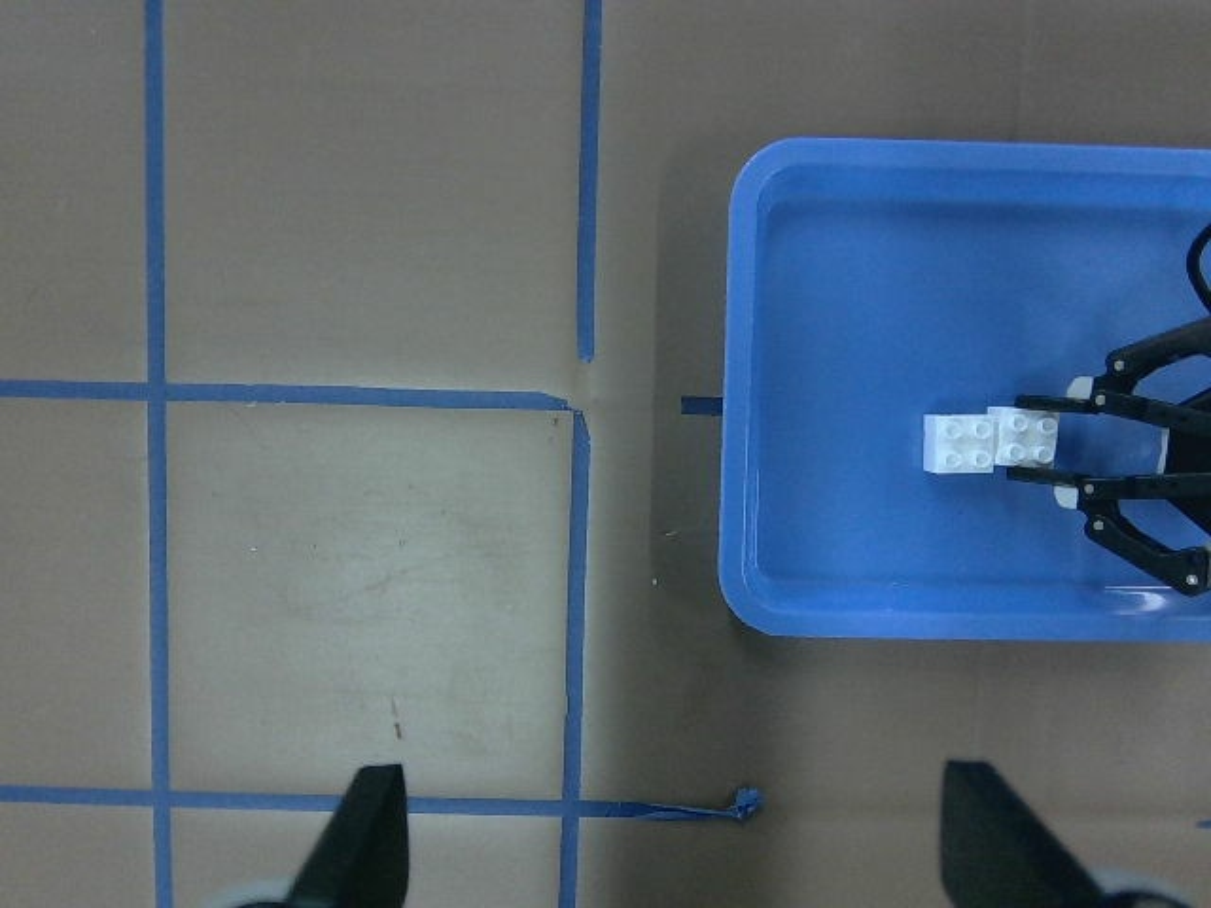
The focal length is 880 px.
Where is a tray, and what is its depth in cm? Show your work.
Pixel: (911, 279)
Edges: (964, 638), (973, 145)
Span in pixels = sqrt((973 - 964)^2 + (638 - 145)^2) = 493 px
Actual span: about 26.3 cm
Distance = focal length * actual span / span in pixels = 880 * 26.3 / 493 = 46.9 cm
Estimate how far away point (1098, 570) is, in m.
0.508
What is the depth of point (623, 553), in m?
0.507
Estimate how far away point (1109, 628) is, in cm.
48.1
